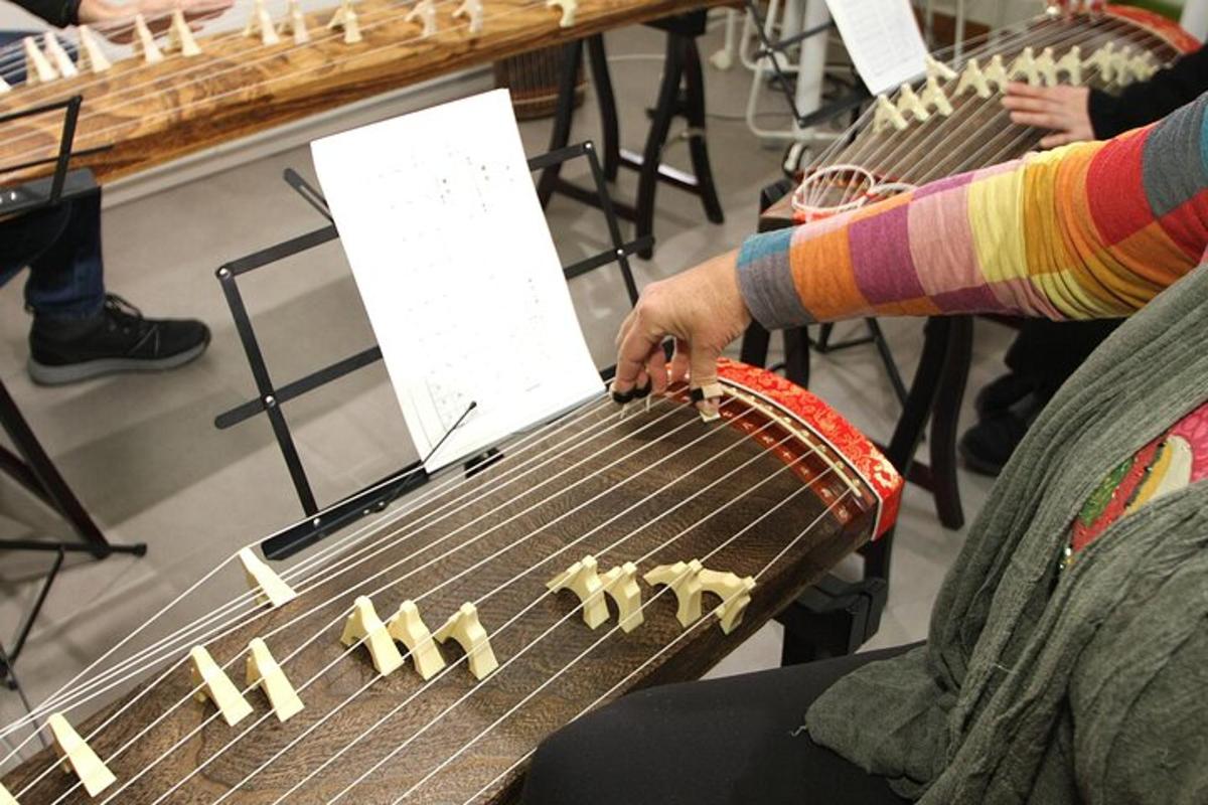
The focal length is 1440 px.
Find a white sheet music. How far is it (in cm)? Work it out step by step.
Pixel: (457, 272)
Edges: (406, 116), (511, 431)
Span in the image = √((511 − 406)² + (431 − 116)²) = 332 px
Actual span ≈ 29.2 cm
Depth = focal length × actual span ÷ span in the image = 1440 × 29.2 ÷ 332 = 126.7 cm
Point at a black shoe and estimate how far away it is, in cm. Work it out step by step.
Pixel: (111, 344)
Edges: (29, 354), (207, 334)
Span in the image = √((207 − 29)² + (354 − 334)²) = 179 px
Actual span ≈ 26.9 cm
Depth = focal length × actual span ÷ span in the image = 1440 × 26.9 ÷ 179 = 216.4 cm
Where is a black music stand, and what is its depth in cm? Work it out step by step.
Pixel: (369, 355)
Edges: (261, 543), (598, 163)
Span in the image = √((598 − 261)² + (543 − 163)²) = 508 px
Actual span ≈ 44.2 cm
Depth = focal length × actual span ÷ span in the image = 1440 × 44.2 ÷ 508 = 125.3 cm
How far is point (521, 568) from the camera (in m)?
1.190
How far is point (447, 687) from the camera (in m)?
1.102
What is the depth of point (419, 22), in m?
1.779
